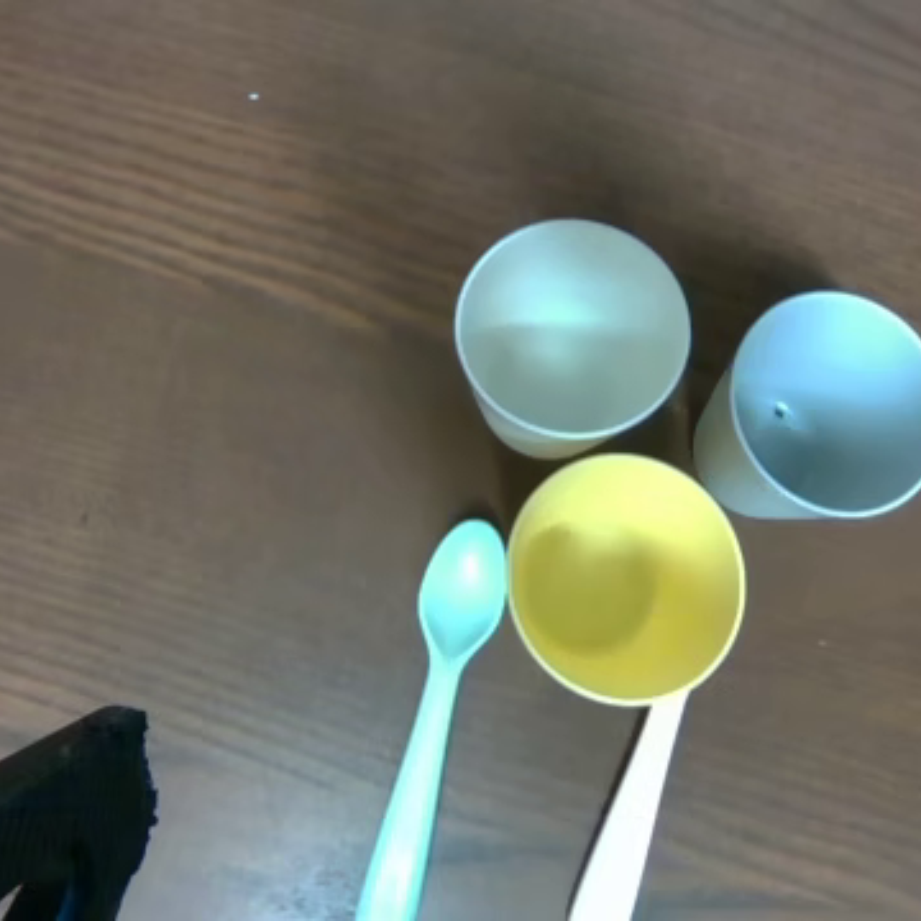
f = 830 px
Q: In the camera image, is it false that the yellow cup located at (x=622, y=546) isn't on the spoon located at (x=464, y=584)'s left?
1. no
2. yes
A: 1. no
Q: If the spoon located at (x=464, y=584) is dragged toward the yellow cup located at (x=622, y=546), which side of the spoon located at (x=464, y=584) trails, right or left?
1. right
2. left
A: 2. left
